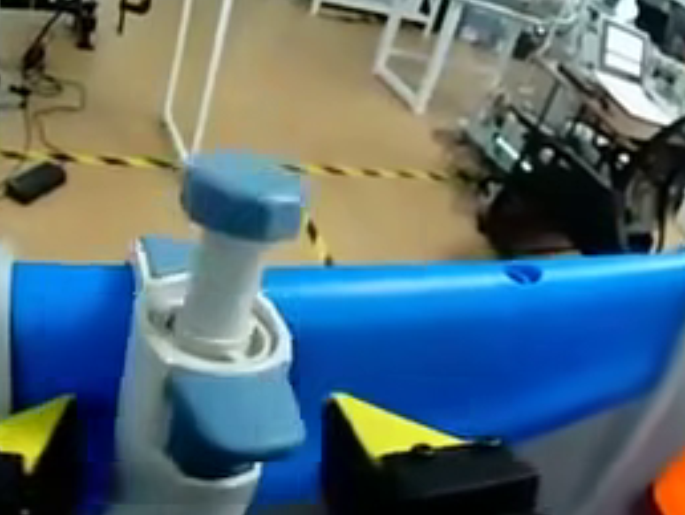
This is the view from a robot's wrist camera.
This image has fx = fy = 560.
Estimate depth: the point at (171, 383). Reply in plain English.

The point at (171, 383) is at a depth of 8.0 cm.

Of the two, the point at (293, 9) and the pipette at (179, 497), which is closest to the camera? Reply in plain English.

Checking the point at (293, 9) against the pipette at (179, 497), the one with less depth is the pipette at (179, 497).

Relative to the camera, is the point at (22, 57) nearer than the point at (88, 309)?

no

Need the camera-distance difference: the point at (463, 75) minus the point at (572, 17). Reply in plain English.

Measured from the camera, the point at (463, 75) sits behind the point at (572, 17) by 154.8 cm.

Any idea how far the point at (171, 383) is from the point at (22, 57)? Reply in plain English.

The point at (171, 383) and the point at (22, 57) are 272.1 cm apart.

